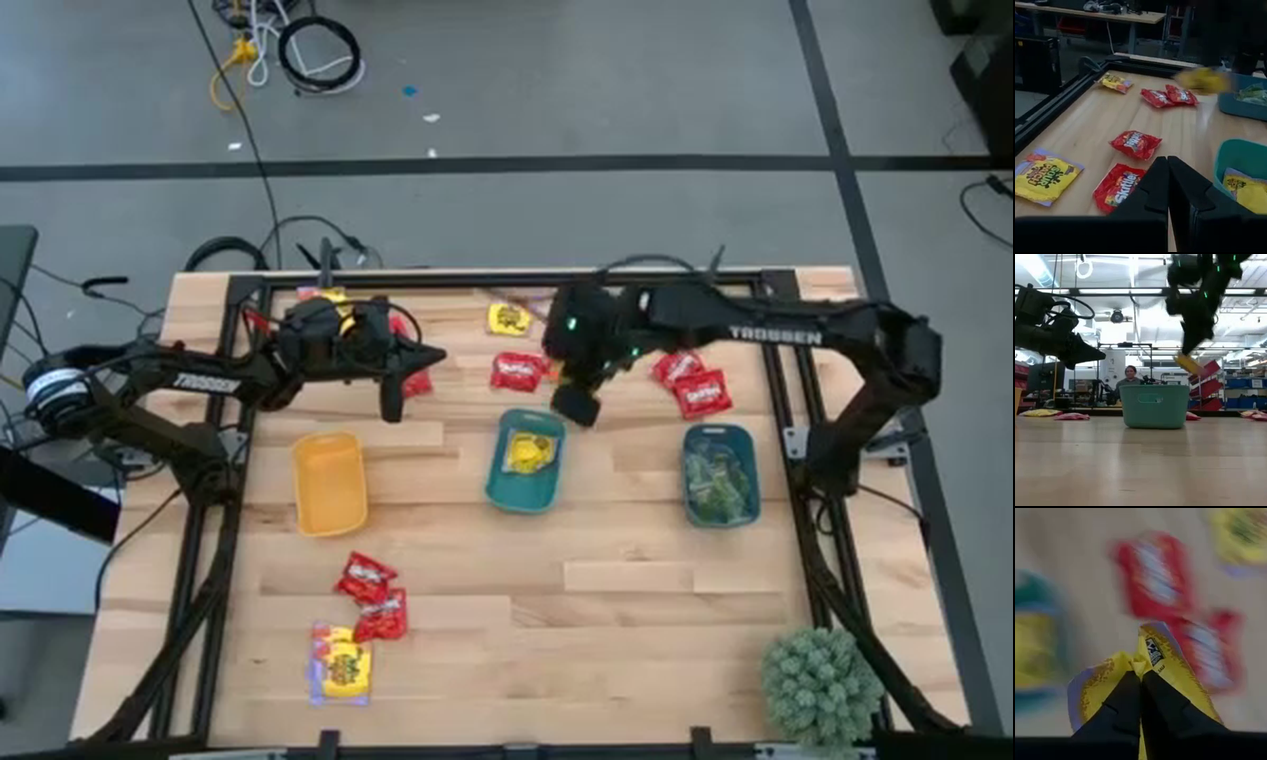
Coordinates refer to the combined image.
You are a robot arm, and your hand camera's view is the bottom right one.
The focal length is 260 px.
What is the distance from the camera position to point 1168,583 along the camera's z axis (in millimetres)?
245

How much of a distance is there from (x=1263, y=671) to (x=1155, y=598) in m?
0.122

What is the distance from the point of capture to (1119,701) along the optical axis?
0.076 meters

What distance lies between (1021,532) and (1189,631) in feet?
0.617

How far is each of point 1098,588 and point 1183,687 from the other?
16.3 centimetres

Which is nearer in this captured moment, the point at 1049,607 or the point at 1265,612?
the point at 1049,607

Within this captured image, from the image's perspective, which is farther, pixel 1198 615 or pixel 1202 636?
pixel 1198 615

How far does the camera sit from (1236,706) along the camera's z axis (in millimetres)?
251

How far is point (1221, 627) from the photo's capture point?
0.766 feet

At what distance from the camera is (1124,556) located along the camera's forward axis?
9.67 inches

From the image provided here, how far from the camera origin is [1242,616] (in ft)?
0.854

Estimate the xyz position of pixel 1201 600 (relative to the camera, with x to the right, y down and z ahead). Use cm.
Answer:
(5.6, -3.2, 25.7)

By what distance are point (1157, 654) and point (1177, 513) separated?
0.199m

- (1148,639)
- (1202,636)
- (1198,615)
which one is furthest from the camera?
(1198,615)

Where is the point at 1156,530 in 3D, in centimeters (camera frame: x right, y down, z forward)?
(1.5, -10.2, 26.0)

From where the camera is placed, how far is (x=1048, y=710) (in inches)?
9.09

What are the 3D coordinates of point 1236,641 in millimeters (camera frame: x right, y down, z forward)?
(89, 7, 257)

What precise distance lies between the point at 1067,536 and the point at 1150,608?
109 millimetres

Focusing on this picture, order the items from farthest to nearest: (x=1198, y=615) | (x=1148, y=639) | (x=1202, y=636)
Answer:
(x=1198, y=615)
(x=1202, y=636)
(x=1148, y=639)

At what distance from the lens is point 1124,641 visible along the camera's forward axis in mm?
246

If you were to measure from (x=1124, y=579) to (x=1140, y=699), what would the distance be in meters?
0.183

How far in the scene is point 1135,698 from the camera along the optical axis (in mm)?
79

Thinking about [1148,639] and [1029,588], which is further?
[1029,588]
